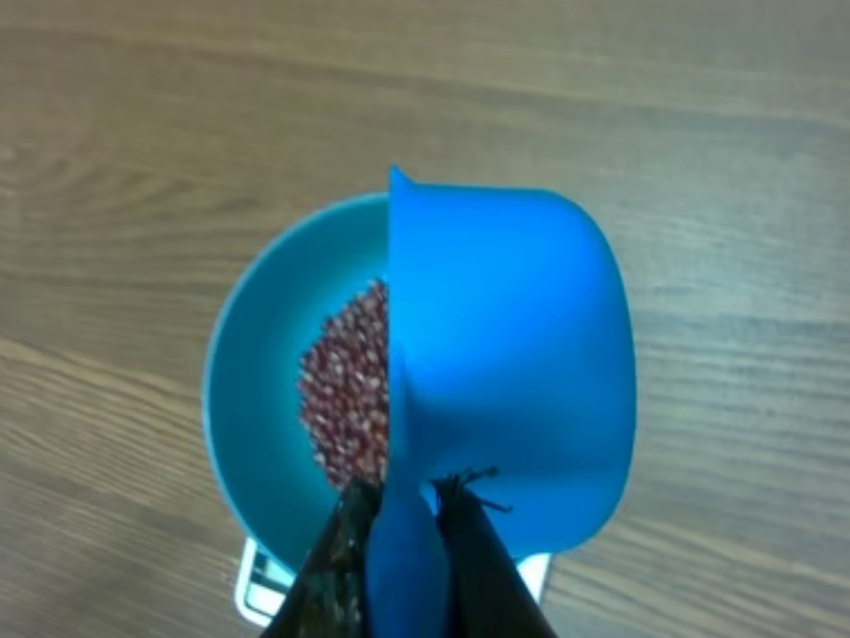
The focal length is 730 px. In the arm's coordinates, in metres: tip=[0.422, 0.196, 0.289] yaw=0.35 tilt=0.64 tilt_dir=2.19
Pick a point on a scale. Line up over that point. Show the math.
Scale: at (265, 587)
Where the gripper would land: (542, 424)
Error right in the picture ≈ -0.145 m
Error up in the picture ≈ -0.085 m
Picture right, in the arm's axes = (cos(yaw), sin(yaw)) = (cos(0.35), sin(0.35)) = (0.939, 0.343)
Picture up, in the arm's axes = (-sin(yaw), cos(yaw)) = (-0.343, 0.939)
Move = error right * picture right + error up * picture up = -0.145 * (0.939, 0.343) + (-0.085) * (-0.343, 0.939) = (-0.107, -0.130) m
Target = tip + move = (0.422, 0.196) + (-0.107, -0.130) = (0.315, 0.066) m
Distance to move = sqrt((-0.107)^2 + (-0.130)^2) = 0.168 m
Lined up before the move (within 0.02 m)? 0.168 >= 0.02, so no
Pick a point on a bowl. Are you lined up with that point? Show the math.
Bowl: at (325, 258)
Where the gripper would land: (542, 424)
Error right in the picture ≈ -0.097 m
Error up in the picture ≈ 0.079 m
Picture right, in the arm's axes = (cos(yaw), sin(yaw)) = (cos(0.35), sin(0.35)) = (0.939, 0.343)
Picture up, in the arm's axes = (-sin(yaw), cos(yaw)) = (-0.343, 0.939)
Move = error right * picture right + error up * picture up = -0.097 * (0.939, 0.343) + 0.079 * (-0.343, 0.939) = (-0.118, 0.041) m
Target = tip + move = (0.422, 0.196) + (-0.118, 0.041) = (0.304, 0.237) m
Distance to move = sqrt((-0.118)^2 + 0.041^2) = 0.125 m
Lined up (within 0.02 m)? 0.125 >= 0.02, so no
